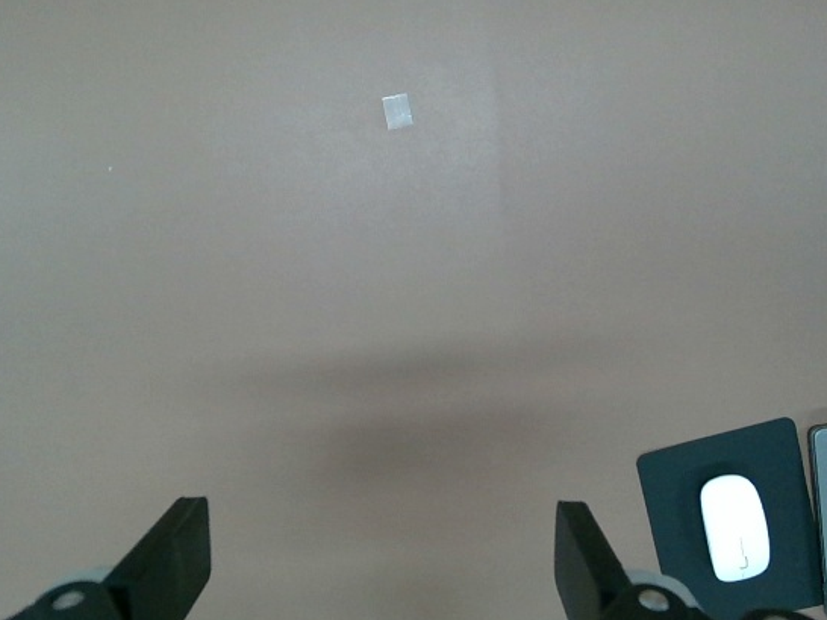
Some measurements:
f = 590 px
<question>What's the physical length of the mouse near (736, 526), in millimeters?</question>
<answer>110 millimeters</answer>
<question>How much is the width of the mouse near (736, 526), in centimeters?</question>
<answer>6.0 centimeters</answer>
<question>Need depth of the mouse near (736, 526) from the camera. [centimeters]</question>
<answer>57.3 centimeters</answer>
